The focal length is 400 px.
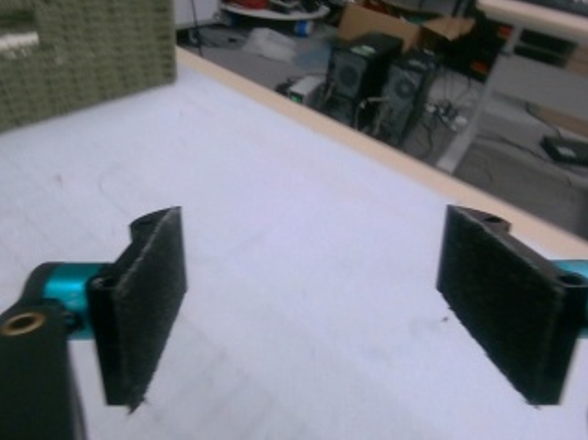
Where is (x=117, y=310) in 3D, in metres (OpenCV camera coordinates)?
(-0.030, 0.015, 0.065)

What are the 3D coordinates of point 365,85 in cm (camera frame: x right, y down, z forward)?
(29.5, -55.7, 167.3)

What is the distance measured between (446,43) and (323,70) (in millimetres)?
908

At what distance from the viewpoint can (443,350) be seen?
26.1 centimetres

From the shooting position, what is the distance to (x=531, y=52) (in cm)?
219.5

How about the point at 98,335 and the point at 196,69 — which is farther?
the point at 196,69

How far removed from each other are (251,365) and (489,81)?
5.818 feet

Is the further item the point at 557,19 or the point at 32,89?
the point at 557,19

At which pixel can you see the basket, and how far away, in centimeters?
[37, 61], 35.6 centimeters

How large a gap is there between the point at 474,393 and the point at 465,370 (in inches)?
0.54

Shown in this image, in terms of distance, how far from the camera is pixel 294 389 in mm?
224

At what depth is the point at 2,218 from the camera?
0.28 meters

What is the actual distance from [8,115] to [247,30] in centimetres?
277.2

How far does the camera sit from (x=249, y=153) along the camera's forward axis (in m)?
0.40

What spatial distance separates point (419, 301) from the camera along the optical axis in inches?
11.37

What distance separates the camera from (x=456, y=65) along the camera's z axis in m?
2.76

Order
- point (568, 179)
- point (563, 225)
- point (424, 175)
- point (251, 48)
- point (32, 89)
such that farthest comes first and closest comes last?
point (251, 48), point (568, 179), point (563, 225), point (424, 175), point (32, 89)

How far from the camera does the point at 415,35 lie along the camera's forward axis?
7.721ft
